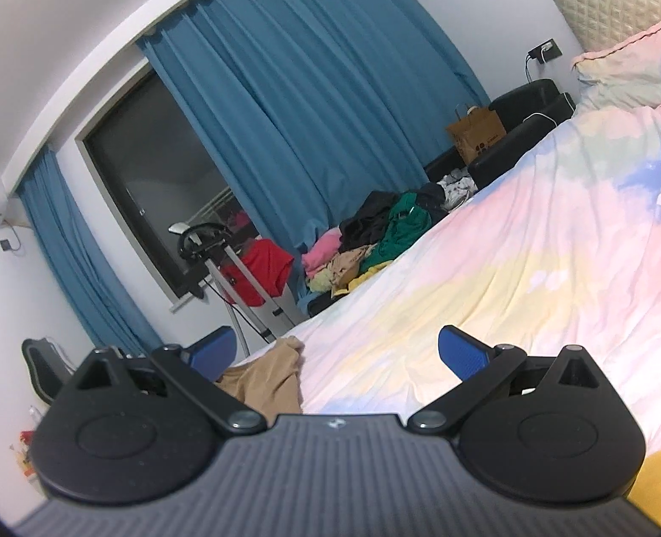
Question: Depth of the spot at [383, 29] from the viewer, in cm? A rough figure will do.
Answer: Somewhere near 141 centimetres.

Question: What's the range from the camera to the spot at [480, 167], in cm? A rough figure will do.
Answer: 98 centimetres, roughly.

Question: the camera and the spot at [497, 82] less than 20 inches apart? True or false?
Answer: False.

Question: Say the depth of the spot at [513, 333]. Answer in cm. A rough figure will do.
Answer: I'd estimate 31 centimetres.

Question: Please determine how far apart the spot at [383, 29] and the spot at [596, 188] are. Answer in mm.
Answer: Best guess: 1634 millimetres.

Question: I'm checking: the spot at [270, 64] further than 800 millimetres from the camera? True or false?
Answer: True.

